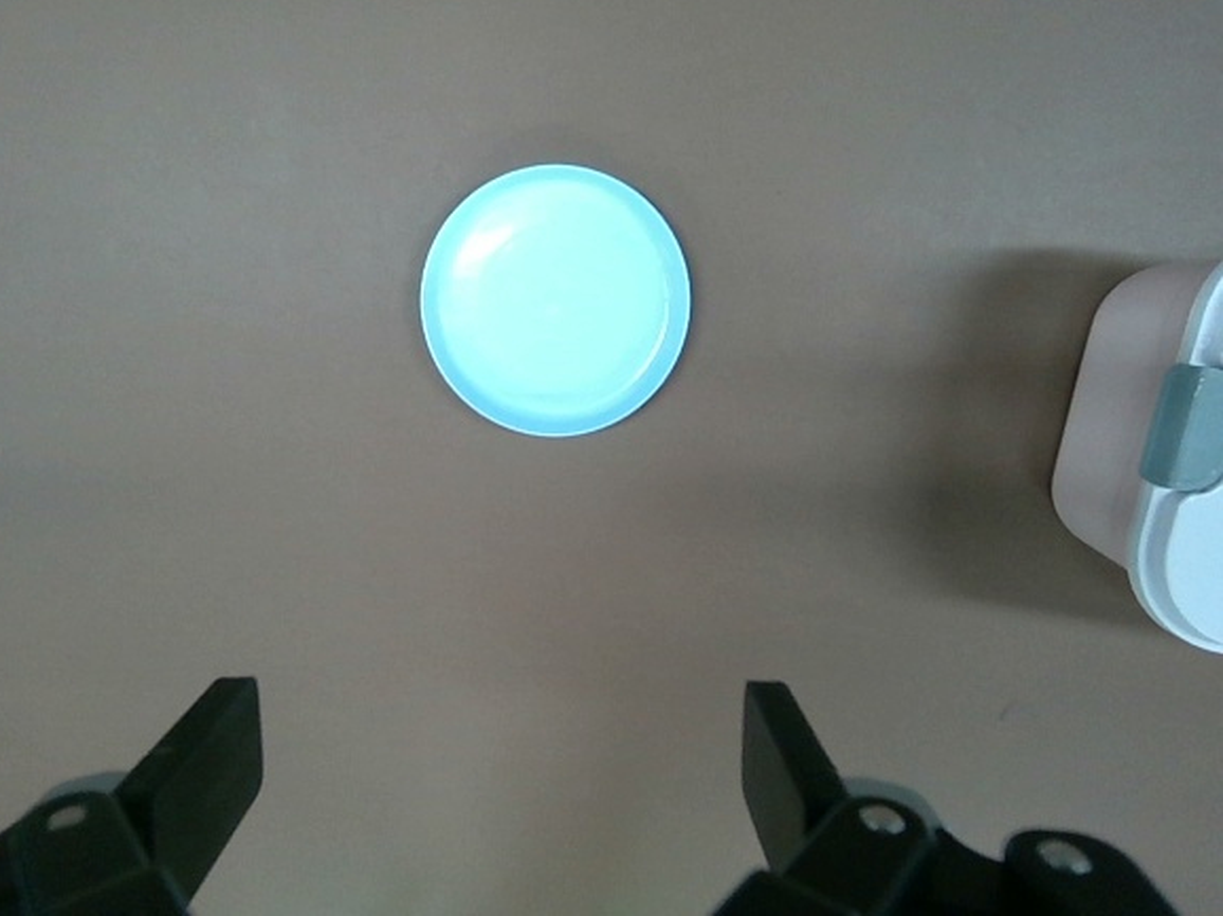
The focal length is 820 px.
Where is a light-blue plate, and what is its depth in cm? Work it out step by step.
Position in the image: (557, 290)
Endpoints: (555, 166), (555, 436)
Size in the image = 436 - 166 = 270 px
Actual size: about 18.5 cm
Distance = focal length * actual size / size in the image = 820 * 18.5 / 270 = 56.2 cm
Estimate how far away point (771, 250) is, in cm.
56.8
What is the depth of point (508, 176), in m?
0.554
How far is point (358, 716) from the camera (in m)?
0.640
